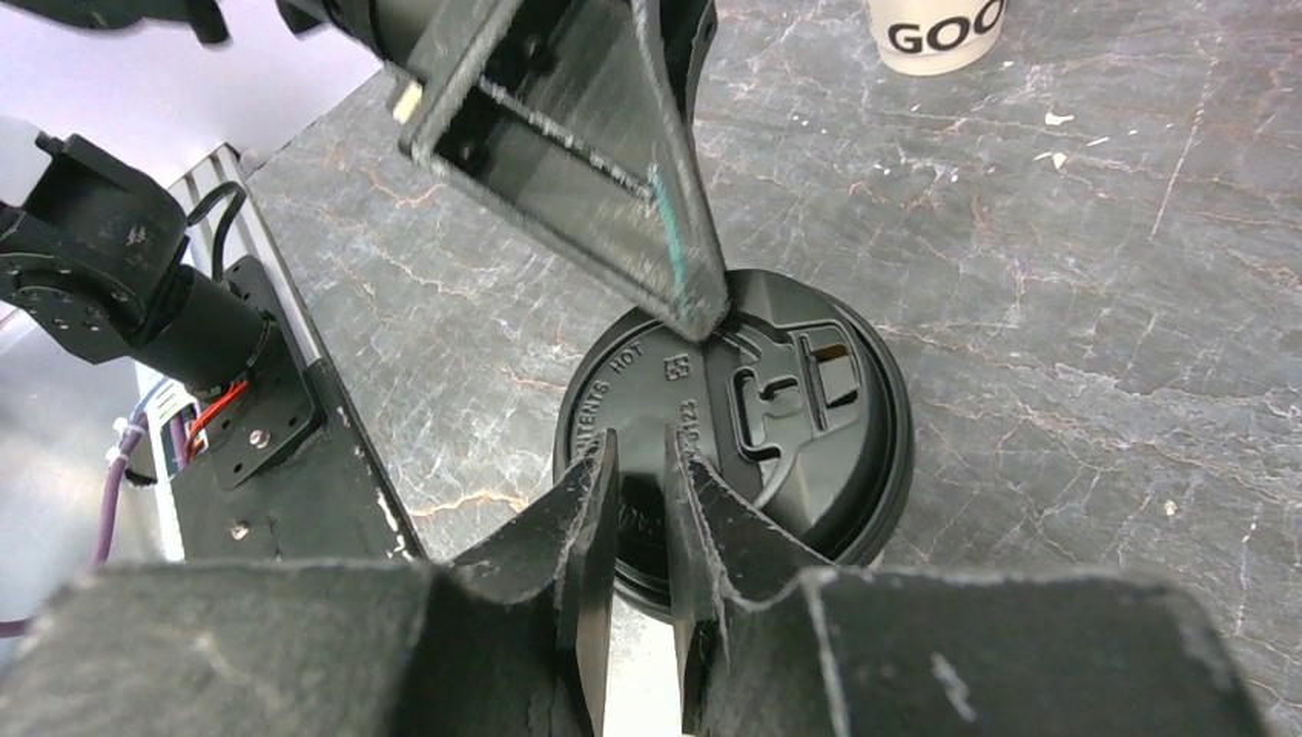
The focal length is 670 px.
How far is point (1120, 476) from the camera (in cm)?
22.3
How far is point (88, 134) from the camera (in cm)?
57.1
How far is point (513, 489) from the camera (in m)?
0.312
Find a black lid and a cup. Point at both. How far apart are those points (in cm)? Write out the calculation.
Black lid: at (783, 392), depth ≈ 14.8 cm
Cup: at (934, 34), depth ≈ 32.1 cm
Offset in the image plane ≈ 20.1 cm
Depth offset = 32.1 − 14.8 = 17.3 cm
Total distance = √(offset in the image plane² + depth offset²) = √(20.1² + 17.3²) = 26.5 cm
